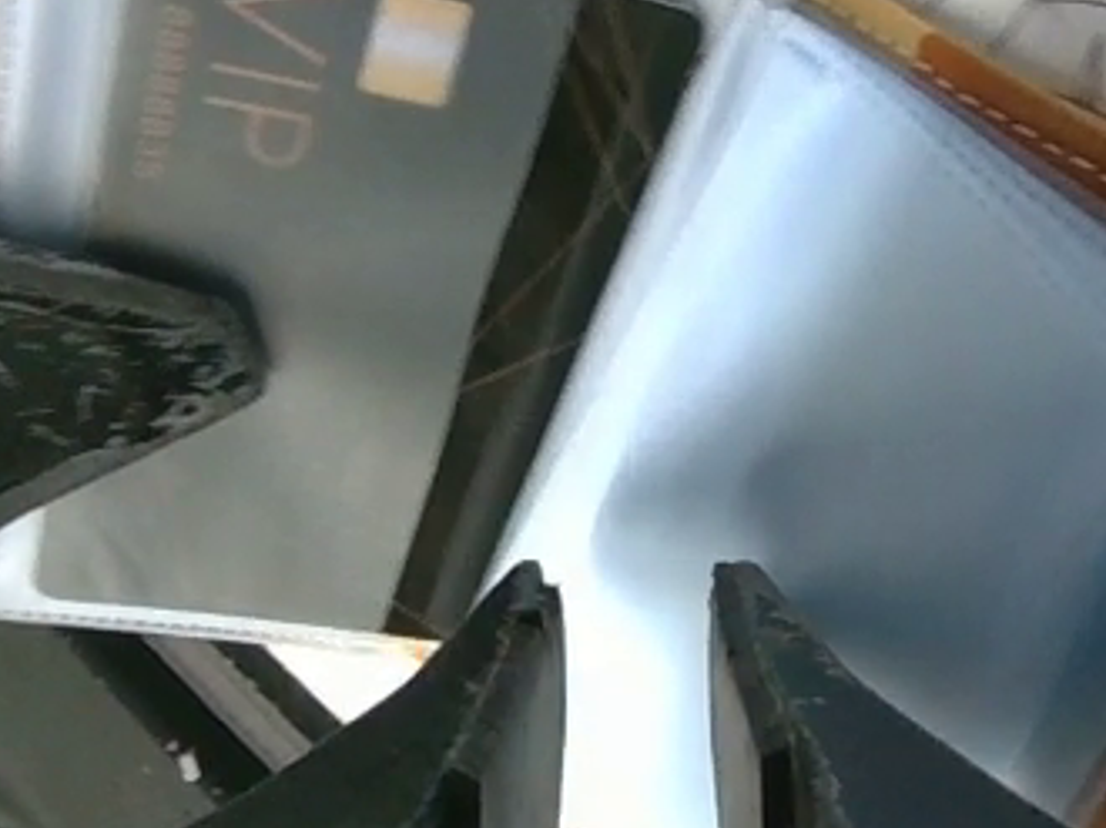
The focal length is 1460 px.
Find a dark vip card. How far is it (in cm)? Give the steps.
Location: (397, 98)
Edge pixels: (93, 230), (574, 337)
Size in the image = sqrt((574 - 93)^2 + (337 - 230)^2) = 493 px
Physical size: about 4.9 cm
Distance from the camera = focal length * physical size / size in the image = 1460 * 4.9 / 493 = 14.5 cm
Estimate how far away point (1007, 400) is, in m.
0.12
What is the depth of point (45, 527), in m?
0.16
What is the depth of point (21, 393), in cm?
14.0
